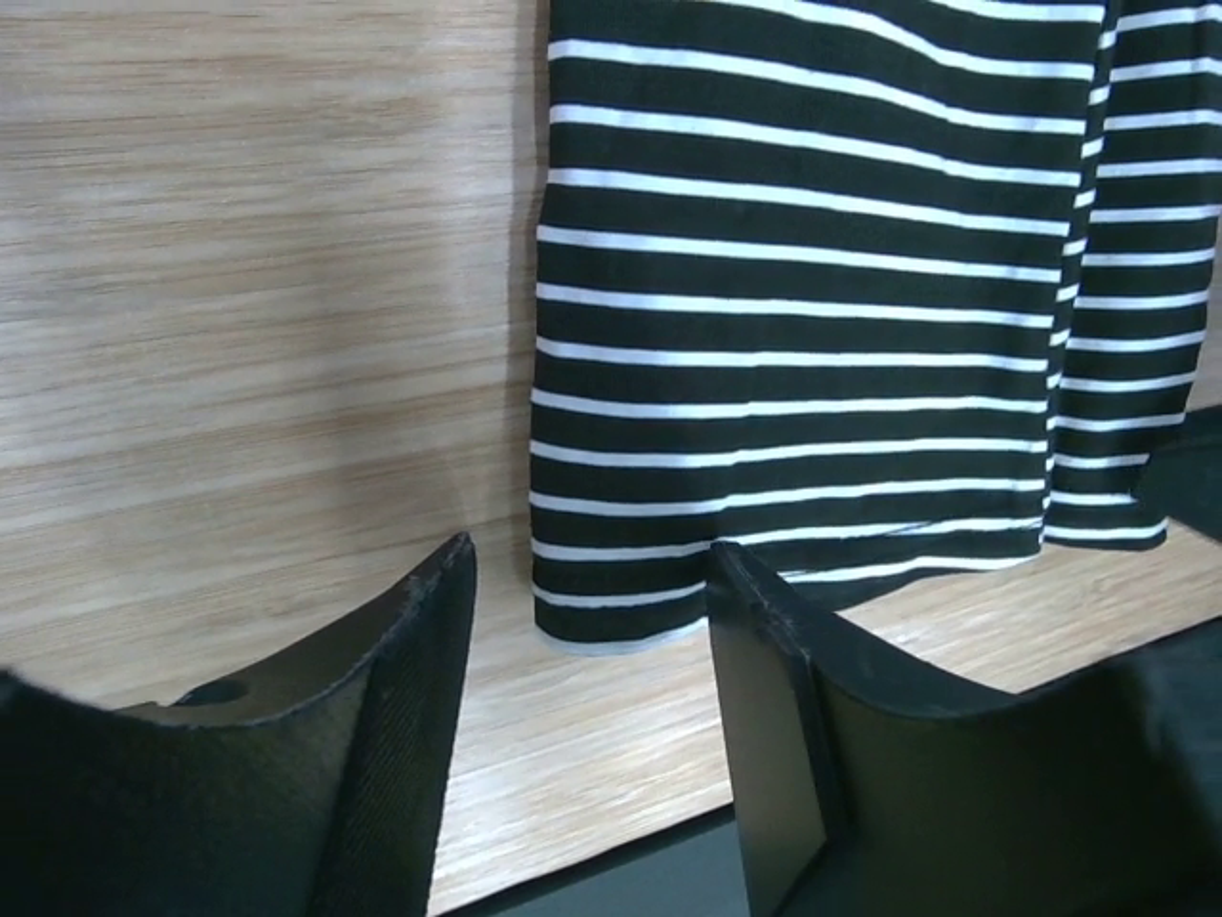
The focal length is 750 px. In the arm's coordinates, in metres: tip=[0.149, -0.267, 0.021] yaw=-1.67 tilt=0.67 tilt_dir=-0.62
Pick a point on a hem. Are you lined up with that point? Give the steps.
Hem: pixel (621, 623)
Going straight down, the gripper lands at: (595, 554)
Gap right in the picture ≈ 0.003 m
Gap up in the picture ≈ -0.015 m
Picture right, in the arm's axes = (cos(yaw), sin(yaw)) = (cos(-1.67), sin(-1.67)) = (-0.099, -0.995)
Picture up, in the arm's axes = (-sin(yaw), cos(yaw)) = (0.995, -0.099)
Move = gap right · picture right + gap up · picture up = 0.003 · (-0.099, -0.995) + (-0.015) · (0.995, -0.099) = (-0.015, -0.002) m
New position = tip + move = (0.149, -0.267) + (-0.015, -0.002) = (0.134, -0.269) m
Length of the move = √((-0.015)² + (-0.002)²) = 0.015 m
Lined up (within 0.02 m)? 0.015 < 0.02, so yes
